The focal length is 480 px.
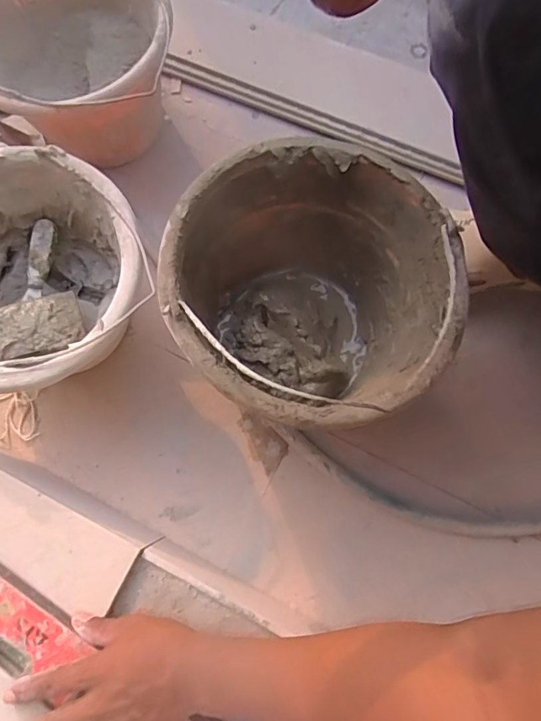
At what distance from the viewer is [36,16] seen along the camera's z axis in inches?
23.68

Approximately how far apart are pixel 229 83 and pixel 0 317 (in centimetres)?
44.4

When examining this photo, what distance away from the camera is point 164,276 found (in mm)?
406

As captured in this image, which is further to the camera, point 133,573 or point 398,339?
point 398,339

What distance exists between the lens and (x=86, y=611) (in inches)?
17.58

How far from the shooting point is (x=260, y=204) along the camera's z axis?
1.700 ft

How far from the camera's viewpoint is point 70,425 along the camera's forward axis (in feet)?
1.90

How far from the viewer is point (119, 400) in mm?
590

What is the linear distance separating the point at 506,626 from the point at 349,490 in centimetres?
30.0

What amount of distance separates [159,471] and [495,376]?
1.411 feet

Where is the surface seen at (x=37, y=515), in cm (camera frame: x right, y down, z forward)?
(-22.3, 14.8, 46.0)

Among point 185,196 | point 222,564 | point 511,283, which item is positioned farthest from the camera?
point 511,283

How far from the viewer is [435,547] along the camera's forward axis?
551 millimetres

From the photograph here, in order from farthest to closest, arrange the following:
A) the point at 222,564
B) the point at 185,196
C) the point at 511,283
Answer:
1. the point at 511,283
2. the point at 222,564
3. the point at 185,196

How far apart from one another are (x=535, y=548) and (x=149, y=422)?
47.7 centimetres

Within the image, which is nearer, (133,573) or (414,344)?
(133,573)

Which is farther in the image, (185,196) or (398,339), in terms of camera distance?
(398,339)

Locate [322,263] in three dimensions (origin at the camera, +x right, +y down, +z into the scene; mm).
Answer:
(66, -125, 620)

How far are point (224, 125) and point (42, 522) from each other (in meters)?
0.59

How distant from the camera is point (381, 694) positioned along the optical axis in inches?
11.56

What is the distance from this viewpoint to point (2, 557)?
452 mm

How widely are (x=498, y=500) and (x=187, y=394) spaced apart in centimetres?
39.2

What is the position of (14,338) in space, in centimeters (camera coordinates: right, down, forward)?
(-26.7, -2.3, 50.2)
